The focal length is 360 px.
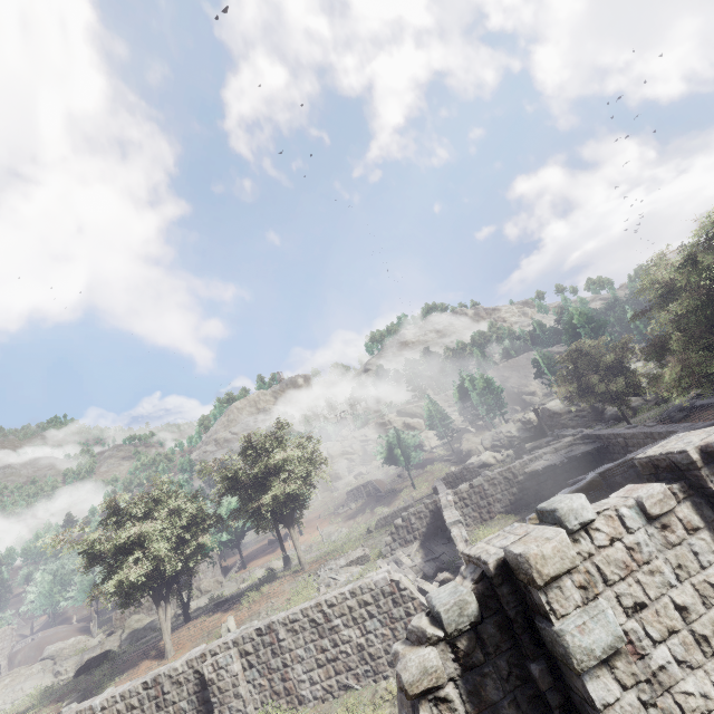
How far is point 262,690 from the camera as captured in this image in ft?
43.1

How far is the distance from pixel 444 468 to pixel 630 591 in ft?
169

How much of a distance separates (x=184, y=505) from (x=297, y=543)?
8.52 meters

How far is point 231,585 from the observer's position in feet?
132

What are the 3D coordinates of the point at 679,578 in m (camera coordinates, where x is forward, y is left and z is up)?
(5.93, -5.36, -3.68)

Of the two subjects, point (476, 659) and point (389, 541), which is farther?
point (389, 541)

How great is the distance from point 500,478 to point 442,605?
60.2 feet

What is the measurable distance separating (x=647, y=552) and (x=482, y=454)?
43541 millimetres

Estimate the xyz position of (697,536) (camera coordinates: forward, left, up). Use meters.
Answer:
(6.18, -5.90, -3.10)

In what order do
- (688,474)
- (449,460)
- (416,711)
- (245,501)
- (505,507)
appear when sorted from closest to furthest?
(416,711) < (688,474) < (505,507) < (245,501) < (449,460)

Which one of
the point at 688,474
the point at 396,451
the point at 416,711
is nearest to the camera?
the point at 416,711

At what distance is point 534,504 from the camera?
2111 centimetres

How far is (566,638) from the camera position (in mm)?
4535

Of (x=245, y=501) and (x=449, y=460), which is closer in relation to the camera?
(x=245, y=501)

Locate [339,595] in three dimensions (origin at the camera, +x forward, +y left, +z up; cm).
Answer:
(1339, 65, -893)

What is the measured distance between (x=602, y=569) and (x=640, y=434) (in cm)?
1319

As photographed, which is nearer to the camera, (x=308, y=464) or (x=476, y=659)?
(x=476, y=659)

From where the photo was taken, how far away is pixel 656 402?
128 feet

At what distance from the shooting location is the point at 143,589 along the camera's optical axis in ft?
69.2

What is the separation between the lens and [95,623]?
1927 inches

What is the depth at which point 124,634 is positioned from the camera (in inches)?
1458

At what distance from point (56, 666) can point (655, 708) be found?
5384cm

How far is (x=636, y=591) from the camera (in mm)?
5832
